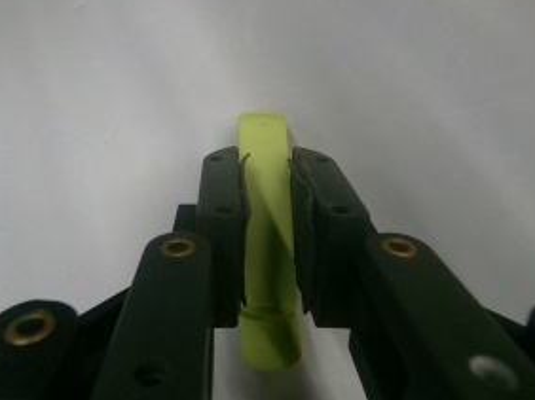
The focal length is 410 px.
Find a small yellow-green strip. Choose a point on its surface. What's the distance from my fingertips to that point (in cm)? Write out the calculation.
Where the fingertips would meet: pixel (265, 198), depth ≈ 11.2 cm
Small yellow-green strip: pixel (264, 146), depth ≈ 9.7 cm
Forward = object depth - fingertip depth = 9.7 - 11.2 = -1.5 cm
Right of the fingertips ≈ -0.1 cm
Down from the fingertips ≈ -1.3 cm
Total distance = √(forward² + right² + down²) = √((-1.5)² + (-0.1)² + (-1.3)²) = 2.0 cm
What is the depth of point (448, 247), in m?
0.106
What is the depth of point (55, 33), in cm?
14.1
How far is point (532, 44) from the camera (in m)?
0.137
